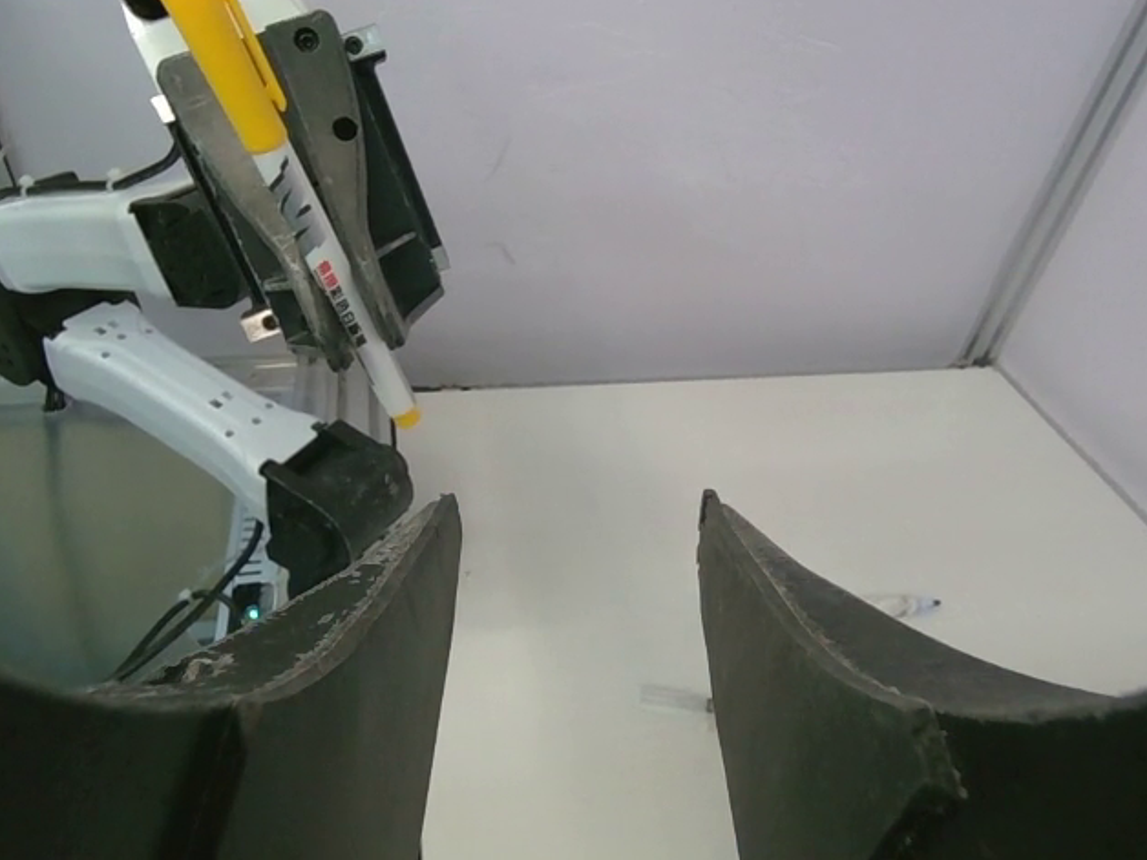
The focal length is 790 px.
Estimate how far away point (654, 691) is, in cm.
56.2
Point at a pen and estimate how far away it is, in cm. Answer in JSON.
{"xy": [254, 104], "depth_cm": 18.8}
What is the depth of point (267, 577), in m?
0.60
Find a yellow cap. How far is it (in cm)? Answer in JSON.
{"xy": [218, 41], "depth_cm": 17.7}
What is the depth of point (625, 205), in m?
0.78
